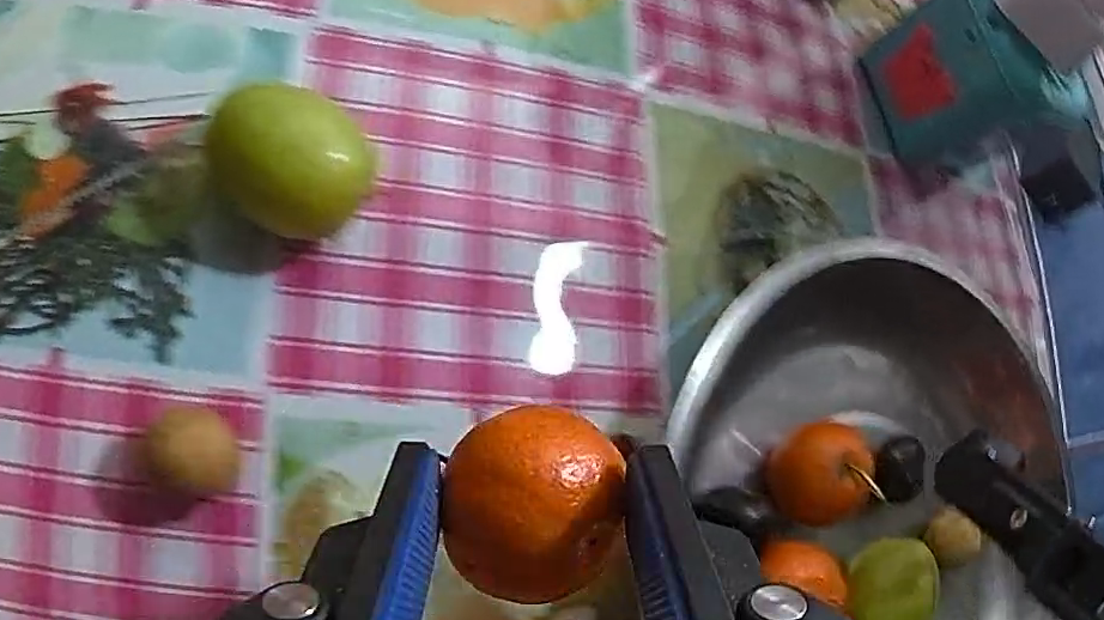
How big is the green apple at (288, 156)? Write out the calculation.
True span: about 3.9 cm
Endpoints: (235, 210), (339, 105)
Apparent span = sqrt((339 - 235)^2 + (210 - 105)^2) = 148 px
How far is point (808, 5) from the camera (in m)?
0.331
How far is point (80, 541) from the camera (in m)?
0.157
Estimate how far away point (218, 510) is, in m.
0.174
